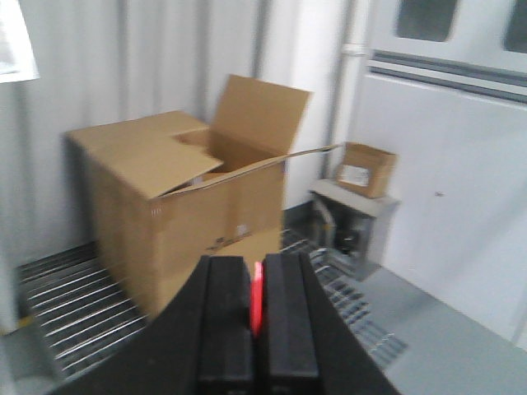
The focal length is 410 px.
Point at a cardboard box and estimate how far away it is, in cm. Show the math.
Pixel: (366, 166)
Endpoints: (341, 163), (389, 177)
Span in the image = √((389 − 341)² + (177 − 163)²) = 50 px
Real span ≈ 20.3 cm
Depth = focal length × real span / span in the image = 410 × 20.3 / 50 = 166.5 cm
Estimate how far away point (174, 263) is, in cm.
110.2
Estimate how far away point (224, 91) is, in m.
1.542
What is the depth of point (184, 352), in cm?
7.1
